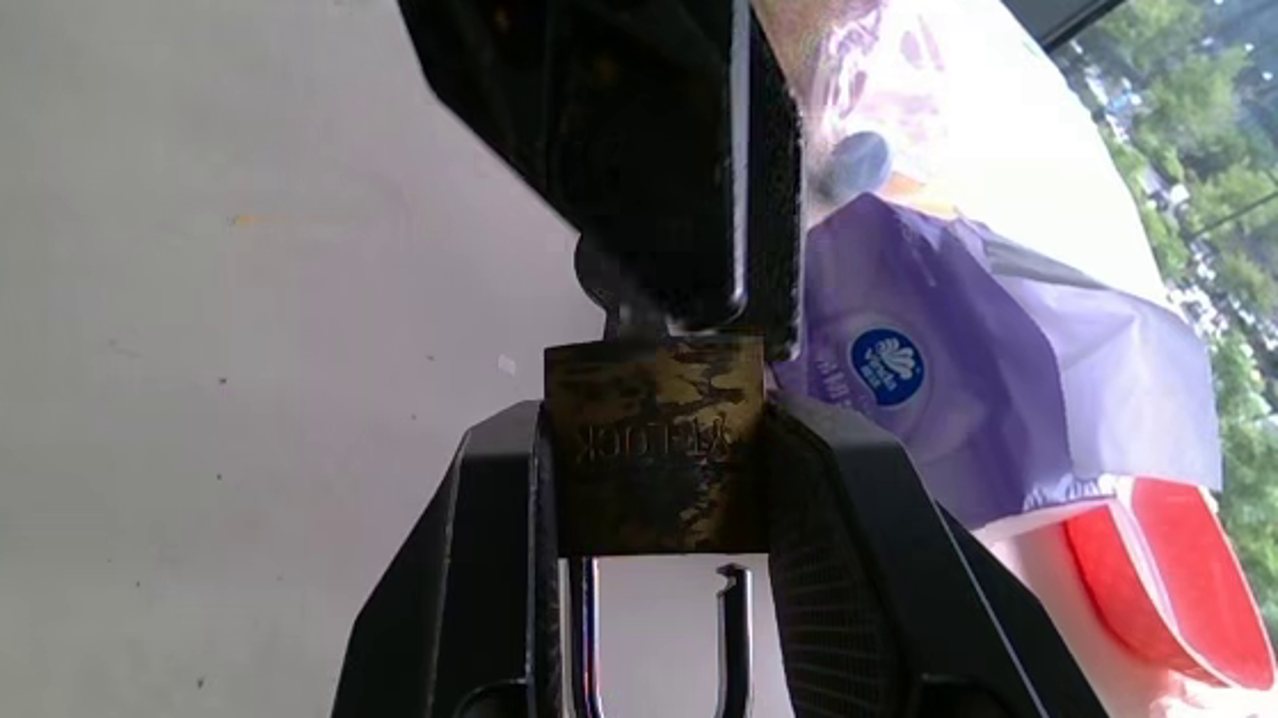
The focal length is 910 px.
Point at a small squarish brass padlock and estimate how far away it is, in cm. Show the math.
Location: (655, 421)
Endpoints: (653, 343), (659, 551)
Span in the image = √((659 - 653)² + (551 - 343)²) = 208 px
True span ≈ 2.1 cm
Distance = focal length · true span / span in the image = 910 · 2.1 / 208 = 9.2 cm
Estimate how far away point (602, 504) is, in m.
0.094
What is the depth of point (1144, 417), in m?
0.311
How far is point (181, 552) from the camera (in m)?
0.171
